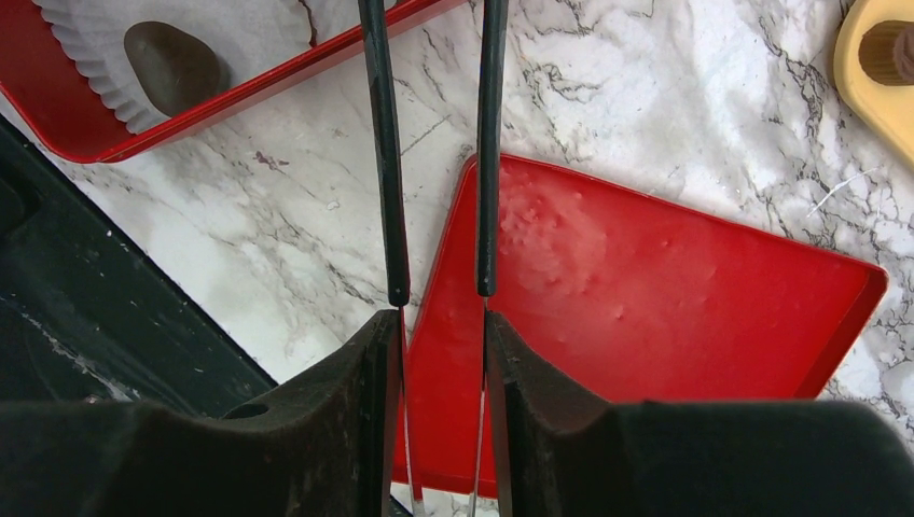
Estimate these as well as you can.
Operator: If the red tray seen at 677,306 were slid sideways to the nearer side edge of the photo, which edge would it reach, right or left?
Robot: Right
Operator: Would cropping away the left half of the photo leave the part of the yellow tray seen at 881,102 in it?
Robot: Yes
